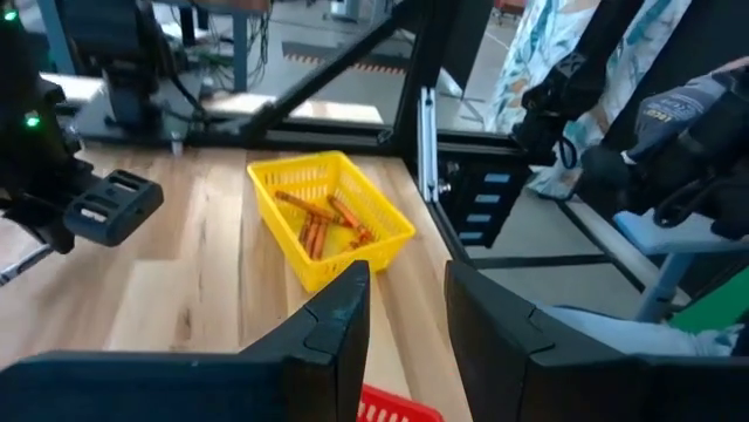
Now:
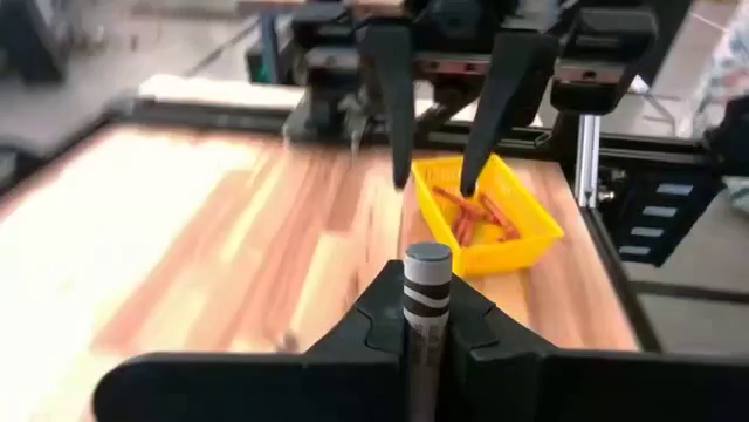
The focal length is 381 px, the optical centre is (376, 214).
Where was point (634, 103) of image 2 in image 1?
[453, 105]
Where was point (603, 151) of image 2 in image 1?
[439, 146]
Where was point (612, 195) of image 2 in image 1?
[449, 187]
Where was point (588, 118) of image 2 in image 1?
[424, 114]
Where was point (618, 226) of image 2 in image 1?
[456, 215]
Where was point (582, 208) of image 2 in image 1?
[427, 202]
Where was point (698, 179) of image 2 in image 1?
[512, 169]
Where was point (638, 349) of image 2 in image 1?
hidden
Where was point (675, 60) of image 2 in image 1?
[479, 69]
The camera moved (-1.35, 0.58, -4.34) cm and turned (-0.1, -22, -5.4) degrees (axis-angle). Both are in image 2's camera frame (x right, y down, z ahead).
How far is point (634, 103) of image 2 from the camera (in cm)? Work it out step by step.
Same point in image 1: (453, 105)
Lens distortion: small
With the camera's turn undone = (453, 105) rotated by (0.1, 22, 5.4) degrees = (640, 101)
Parallax in x = 640 - 634 = 6 px, too small to triangulate
Depth ≈ 269.5 cm
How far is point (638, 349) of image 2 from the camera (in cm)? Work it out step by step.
Same point in image 1: hidden, so can't triangulate
Depth ≈ 33.5 cm
